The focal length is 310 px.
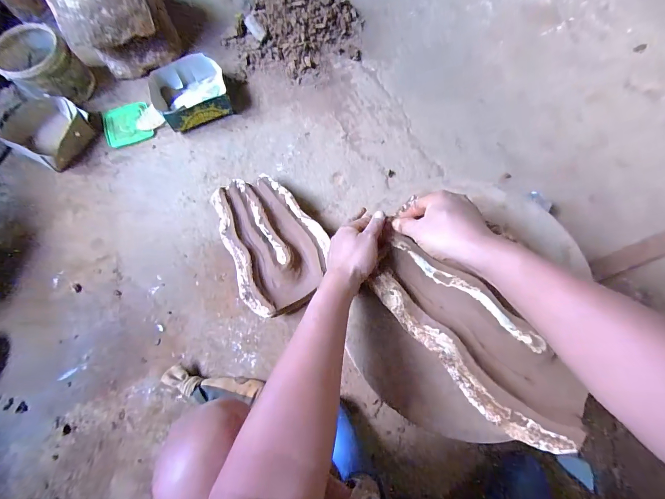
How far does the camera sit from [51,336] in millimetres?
738

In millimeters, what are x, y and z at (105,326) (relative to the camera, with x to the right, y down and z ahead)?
(-546, 185, 741)

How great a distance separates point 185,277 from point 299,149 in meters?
0.460

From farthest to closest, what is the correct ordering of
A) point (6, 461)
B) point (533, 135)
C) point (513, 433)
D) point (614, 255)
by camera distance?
point (533, 135) > point (614, 255) > point (6, 461) > point (513, 433)

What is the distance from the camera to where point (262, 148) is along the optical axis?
2.864 ft

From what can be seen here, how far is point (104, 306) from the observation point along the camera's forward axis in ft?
2.478

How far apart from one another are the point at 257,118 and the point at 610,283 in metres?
1.028

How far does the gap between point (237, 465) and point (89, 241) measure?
79.8 centimetres

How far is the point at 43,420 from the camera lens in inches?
26.63

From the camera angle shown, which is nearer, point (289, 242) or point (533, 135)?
point (289, 242)

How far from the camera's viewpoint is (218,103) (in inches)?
33.50

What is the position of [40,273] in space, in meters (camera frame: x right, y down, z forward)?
(-0.741, 0.062, 0.781)

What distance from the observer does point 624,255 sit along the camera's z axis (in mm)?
768

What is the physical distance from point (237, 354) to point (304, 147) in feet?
1.891

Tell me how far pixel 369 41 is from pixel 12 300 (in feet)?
3.973

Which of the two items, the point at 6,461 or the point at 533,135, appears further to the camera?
the point at 533,135

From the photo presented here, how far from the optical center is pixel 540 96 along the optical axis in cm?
89.8

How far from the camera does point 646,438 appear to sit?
241 mm

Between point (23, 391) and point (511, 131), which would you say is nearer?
point (23, 391)

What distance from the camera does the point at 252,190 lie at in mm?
778

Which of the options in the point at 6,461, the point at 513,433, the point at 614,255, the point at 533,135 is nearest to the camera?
the point at 513,433

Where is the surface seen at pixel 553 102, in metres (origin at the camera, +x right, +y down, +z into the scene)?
(0.642, -0.427, 0.894)

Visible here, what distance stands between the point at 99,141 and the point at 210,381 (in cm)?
73.8
